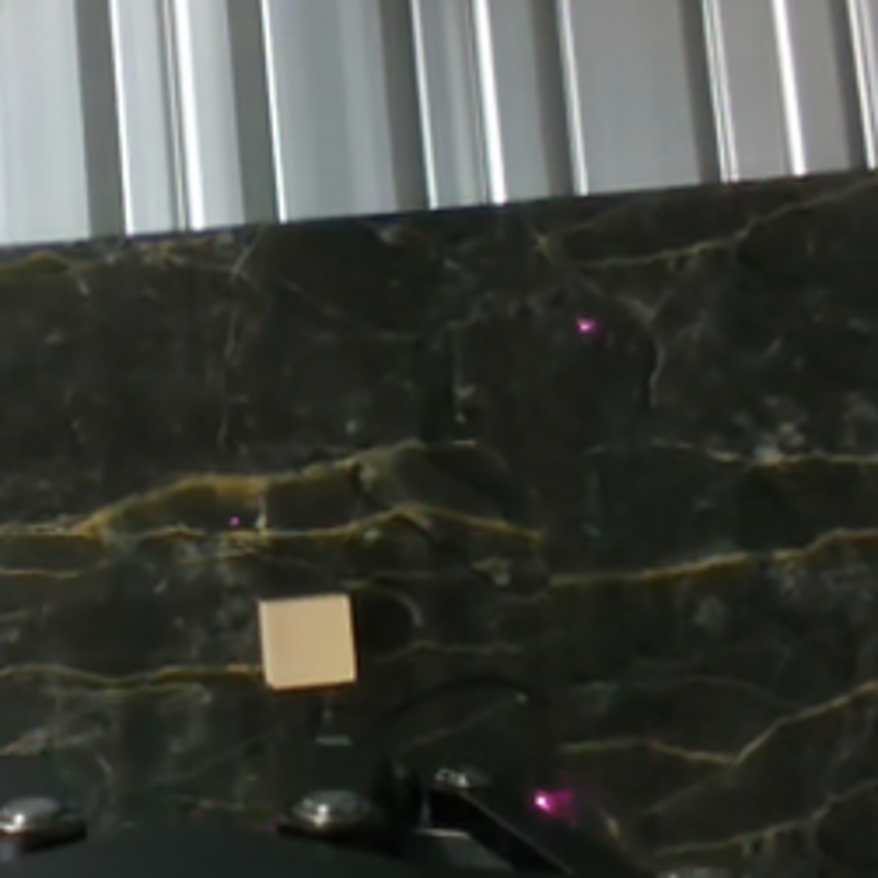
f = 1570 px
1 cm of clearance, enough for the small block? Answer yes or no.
no
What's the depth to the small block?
37.9 cm
